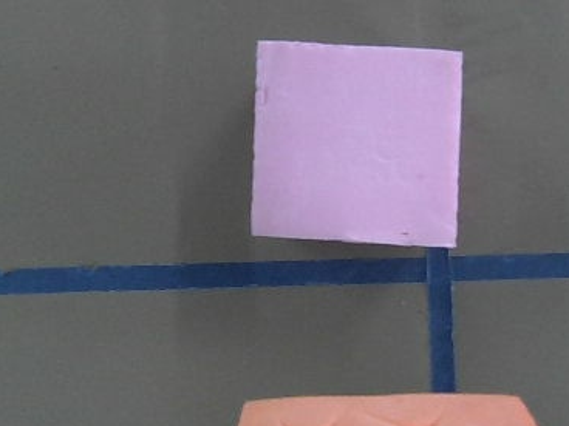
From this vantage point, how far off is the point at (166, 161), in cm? 27.8 cm
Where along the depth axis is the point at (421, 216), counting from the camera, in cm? 21.4 cm
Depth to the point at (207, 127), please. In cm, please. 27.6 cm
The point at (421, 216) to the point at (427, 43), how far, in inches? 3.5 in
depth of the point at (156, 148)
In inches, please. 10.9 in
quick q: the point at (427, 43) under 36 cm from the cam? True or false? true
